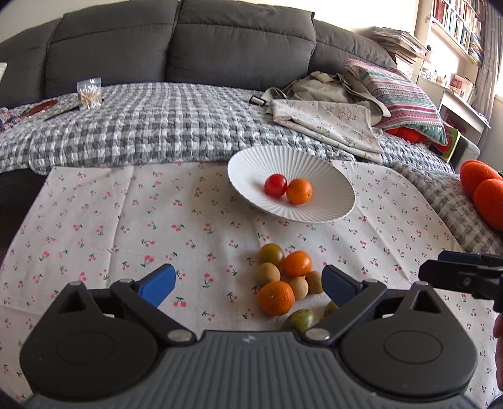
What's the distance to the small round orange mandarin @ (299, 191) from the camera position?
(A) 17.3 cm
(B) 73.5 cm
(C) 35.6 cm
C
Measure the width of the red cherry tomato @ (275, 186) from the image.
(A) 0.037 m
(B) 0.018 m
A
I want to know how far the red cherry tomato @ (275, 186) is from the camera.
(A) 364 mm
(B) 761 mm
A
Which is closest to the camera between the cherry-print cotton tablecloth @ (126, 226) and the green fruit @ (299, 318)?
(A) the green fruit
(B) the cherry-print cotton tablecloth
A
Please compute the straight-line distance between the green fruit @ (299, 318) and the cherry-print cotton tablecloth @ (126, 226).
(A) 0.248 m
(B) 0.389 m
A
